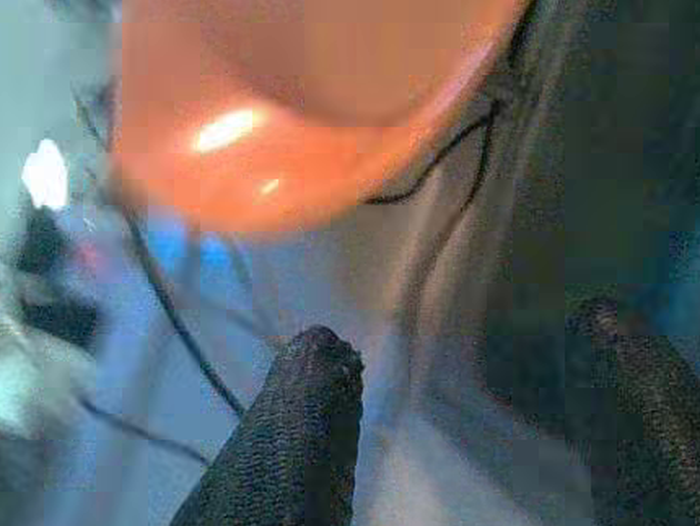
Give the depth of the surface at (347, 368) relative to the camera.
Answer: 8.9 cm
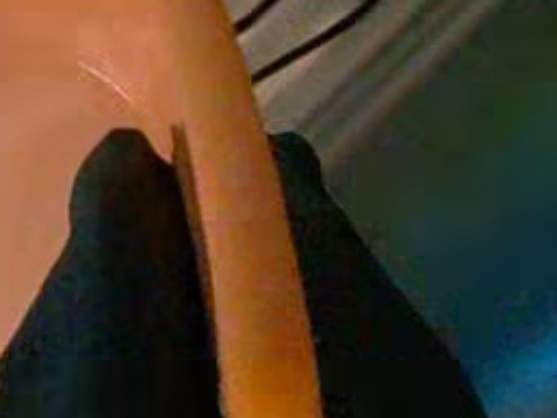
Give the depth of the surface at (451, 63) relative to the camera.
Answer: 36.8 cm
